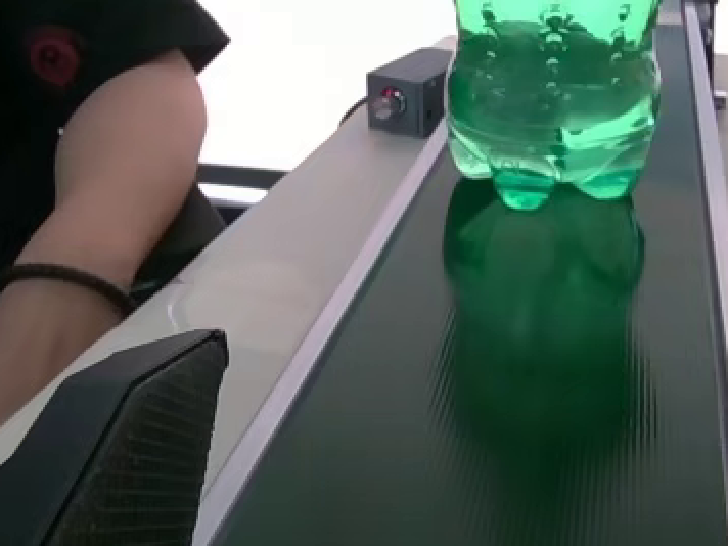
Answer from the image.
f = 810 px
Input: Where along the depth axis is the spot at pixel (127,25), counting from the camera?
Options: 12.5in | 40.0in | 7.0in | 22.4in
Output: 22.4in
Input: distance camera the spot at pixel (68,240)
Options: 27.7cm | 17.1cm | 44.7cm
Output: 44.7cm
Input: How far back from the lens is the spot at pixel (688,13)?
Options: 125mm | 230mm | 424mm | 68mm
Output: 424mm
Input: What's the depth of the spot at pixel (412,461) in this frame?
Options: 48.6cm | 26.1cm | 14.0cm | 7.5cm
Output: 14.0cm
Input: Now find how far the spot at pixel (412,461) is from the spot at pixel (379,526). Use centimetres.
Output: 1.6cm
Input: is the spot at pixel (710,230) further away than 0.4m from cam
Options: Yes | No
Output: No
